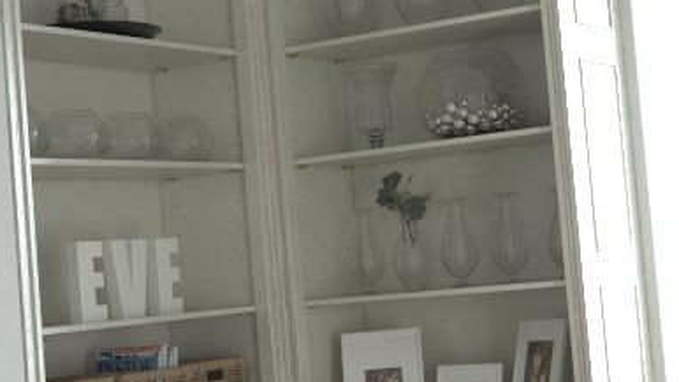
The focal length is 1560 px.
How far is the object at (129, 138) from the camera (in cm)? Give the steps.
Endpoints: (107, 135), (159, 135)
Actual size ≈ 14.1 cm
Size in the image = 159 − 107 = 52 px
Depth = focal length × actual size / size in the image = 1560 × 14.1 / 52 = 423.0 cm
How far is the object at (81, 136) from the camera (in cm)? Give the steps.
Endpoints: (47, 130), (108, 130)
Actual size ≈ 15.8 cm
Size in the image = 108 − 47 = 61 px
Depth = focal length × actual size / size in the image = 1560 × 15.8 / 61 = 404.1 cm
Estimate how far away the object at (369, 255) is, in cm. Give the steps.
Endpoints: (360, 209), (370, 290)
Actual size ≈ 24.0 cm
Size in the image = √((370 − 360)² + (290 − 209)²) = 82 px
Depth = focal length × actual size / size in the image = 1560 × 24.0 / 82 = 456.6 cm
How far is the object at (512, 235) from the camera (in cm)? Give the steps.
Endpoints: (510, 191), (510, 277)
Actual size ≈ 24.1 cm
Size in the image = 277 − 191 = 86 px
Depth = focal length × actual size / size in the image = 1560 × 24.1 / 86 = 437.2 cm
